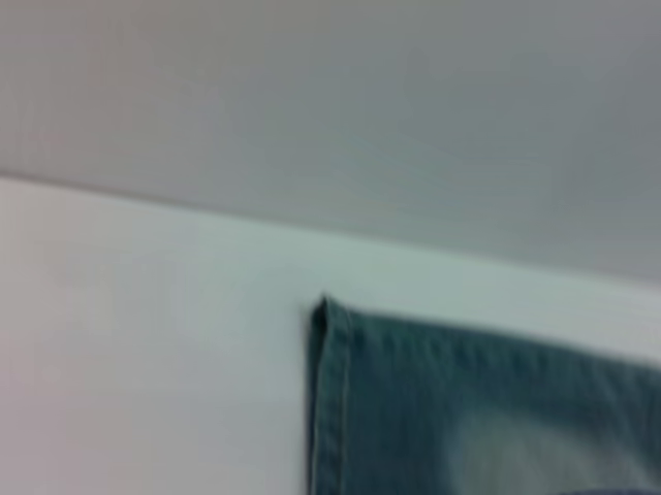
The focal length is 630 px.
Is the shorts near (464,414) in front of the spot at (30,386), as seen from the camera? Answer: No
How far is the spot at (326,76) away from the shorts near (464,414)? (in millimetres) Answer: 209 mm
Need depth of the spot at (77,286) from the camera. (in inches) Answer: 13.3 in
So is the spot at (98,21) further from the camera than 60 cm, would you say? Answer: No
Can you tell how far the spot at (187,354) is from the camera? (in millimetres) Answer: 331 mm
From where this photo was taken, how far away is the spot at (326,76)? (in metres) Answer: 0.366 m
